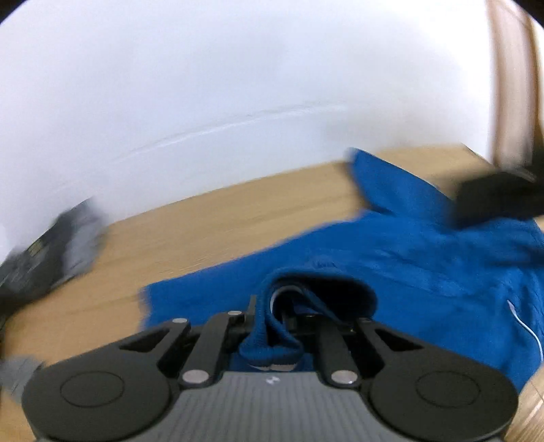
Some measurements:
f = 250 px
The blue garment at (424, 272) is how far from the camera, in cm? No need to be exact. approx. 27 cm
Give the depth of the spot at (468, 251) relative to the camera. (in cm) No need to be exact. approx. 28 cm
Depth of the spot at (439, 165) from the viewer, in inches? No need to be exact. approx. 22 in
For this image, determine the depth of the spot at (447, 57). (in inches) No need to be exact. approx. 20 in
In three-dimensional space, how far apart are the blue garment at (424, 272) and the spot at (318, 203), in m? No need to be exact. approx. 0.26 m
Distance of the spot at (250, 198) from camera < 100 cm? yes
